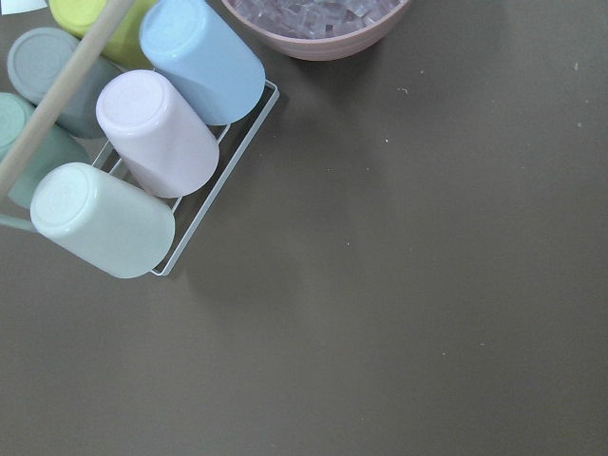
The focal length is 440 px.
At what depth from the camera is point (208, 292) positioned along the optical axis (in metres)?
0.444

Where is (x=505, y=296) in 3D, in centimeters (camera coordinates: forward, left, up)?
(40.7, -18.5, -6.1)

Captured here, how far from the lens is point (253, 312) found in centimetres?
43.6

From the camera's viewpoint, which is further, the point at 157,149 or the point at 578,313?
the point at 578,313

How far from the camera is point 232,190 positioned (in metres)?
0.455

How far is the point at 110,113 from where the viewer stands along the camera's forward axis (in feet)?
1.003

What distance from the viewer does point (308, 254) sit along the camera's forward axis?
436mm

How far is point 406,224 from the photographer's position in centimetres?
42.7

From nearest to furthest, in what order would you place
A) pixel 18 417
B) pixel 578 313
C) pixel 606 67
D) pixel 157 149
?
1. pixel 157 149
2. pixel 578 313
3. pixel 606 67
4. pixel 18 417

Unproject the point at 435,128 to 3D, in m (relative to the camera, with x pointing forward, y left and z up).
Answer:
(0.436, -0.129, 0.101)

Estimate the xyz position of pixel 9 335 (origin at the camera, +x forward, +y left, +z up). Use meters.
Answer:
(0.466, 0.313, -0.111)

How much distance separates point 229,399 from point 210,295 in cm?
10.1

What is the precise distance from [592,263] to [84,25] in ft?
1.536

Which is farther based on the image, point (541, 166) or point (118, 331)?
point (118, 331)

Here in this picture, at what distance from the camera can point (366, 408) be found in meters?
0.408

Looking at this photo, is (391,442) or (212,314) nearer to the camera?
(391,442)

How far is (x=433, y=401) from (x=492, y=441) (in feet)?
0.194

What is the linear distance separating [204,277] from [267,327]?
8.1cm

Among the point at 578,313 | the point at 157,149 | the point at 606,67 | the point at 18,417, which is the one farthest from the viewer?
the point at 18,417

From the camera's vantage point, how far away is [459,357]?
15.89 inches

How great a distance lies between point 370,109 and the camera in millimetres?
447

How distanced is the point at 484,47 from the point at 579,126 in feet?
0.391

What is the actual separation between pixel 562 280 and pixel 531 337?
6.0 cm
